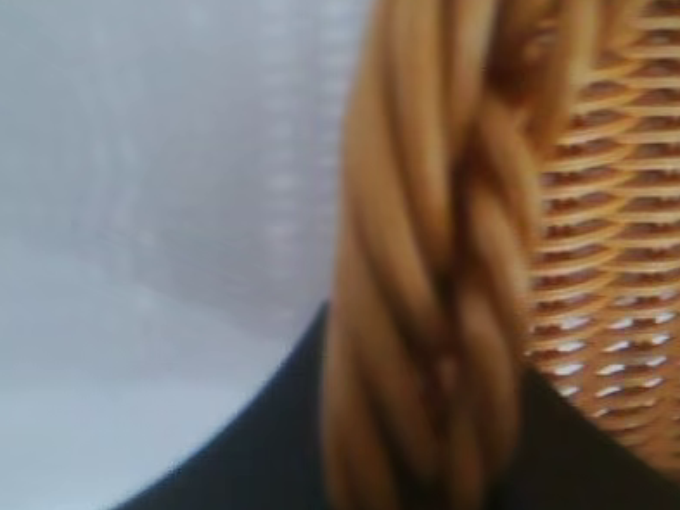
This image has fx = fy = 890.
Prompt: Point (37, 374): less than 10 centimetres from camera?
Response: No.

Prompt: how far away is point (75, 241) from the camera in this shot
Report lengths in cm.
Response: 19.0 centimetres.

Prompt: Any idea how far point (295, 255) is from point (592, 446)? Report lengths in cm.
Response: 13.1 centimetres.

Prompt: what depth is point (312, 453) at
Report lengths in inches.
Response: 3.2 inches.

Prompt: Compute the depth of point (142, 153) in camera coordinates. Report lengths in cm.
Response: 18.7 centimetres.

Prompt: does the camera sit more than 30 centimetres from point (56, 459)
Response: No.

